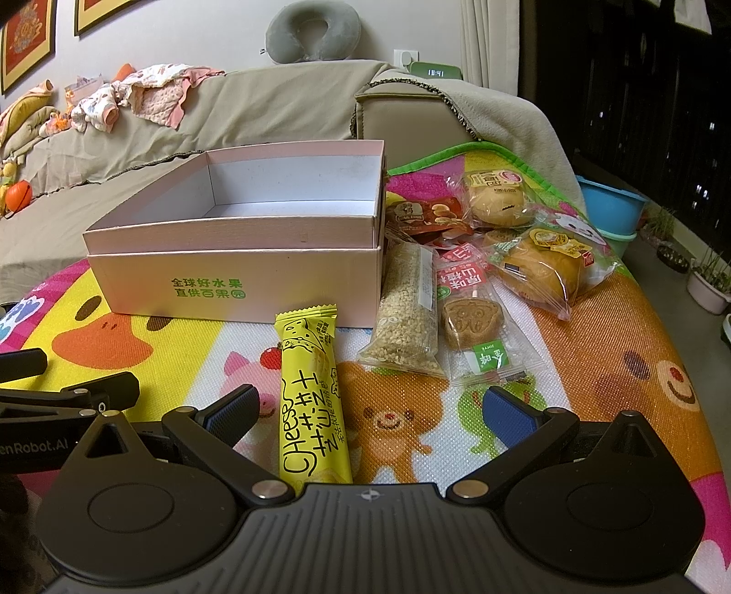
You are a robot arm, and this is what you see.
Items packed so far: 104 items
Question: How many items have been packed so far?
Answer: 104 items

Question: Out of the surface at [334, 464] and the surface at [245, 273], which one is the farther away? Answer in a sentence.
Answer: The surface at [245, 273] is farther.

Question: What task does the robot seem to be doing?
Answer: It seems to be picking up packaged snacks, perhaps to put them in the open box.

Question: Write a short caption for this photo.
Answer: Robot gripper facing snacks and an open box

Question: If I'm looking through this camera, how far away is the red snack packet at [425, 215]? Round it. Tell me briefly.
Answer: 28 cm.

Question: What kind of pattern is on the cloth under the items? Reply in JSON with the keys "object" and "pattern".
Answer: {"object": "cloth", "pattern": "colourful cartoon animals"}

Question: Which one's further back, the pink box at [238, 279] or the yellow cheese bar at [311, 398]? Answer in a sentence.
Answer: I think the pink box.

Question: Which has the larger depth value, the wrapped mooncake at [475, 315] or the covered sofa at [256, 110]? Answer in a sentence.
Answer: That's the covered sofa.

